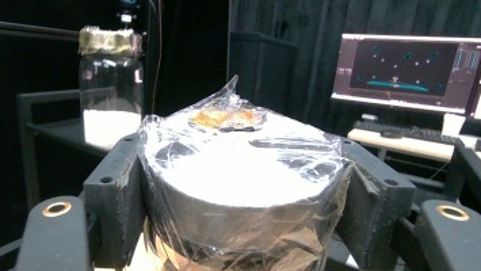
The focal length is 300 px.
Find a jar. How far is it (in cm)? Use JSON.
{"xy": [111, 88], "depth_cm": 25.2}
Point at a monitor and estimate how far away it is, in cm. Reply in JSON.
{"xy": [408, 72], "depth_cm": 155.8}
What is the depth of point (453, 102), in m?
1.474
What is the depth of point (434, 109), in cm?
151.8
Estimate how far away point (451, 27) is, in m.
1.566
